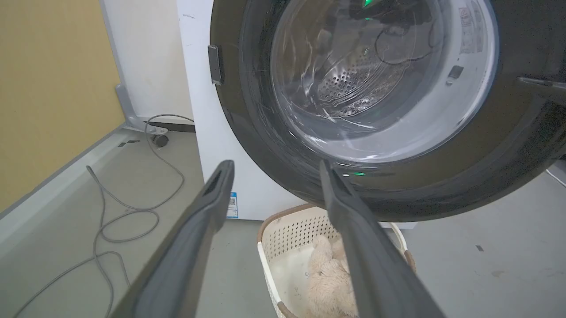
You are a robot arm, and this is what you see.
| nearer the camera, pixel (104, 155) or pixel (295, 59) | Pixel (295, 59) |
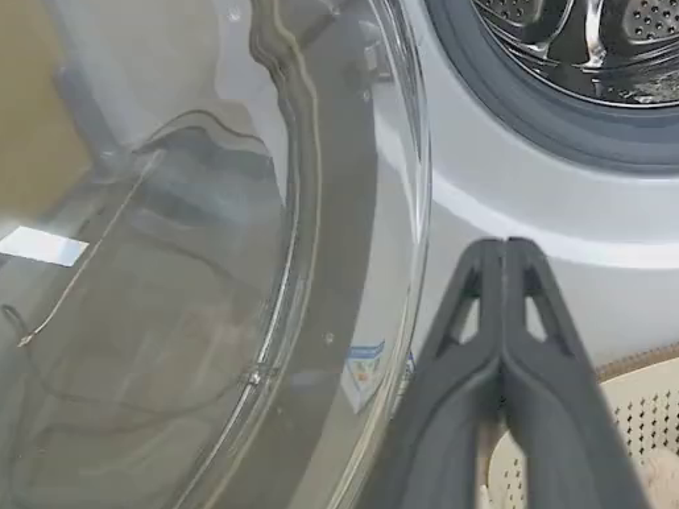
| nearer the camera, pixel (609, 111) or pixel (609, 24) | Pixel (609, 111) |
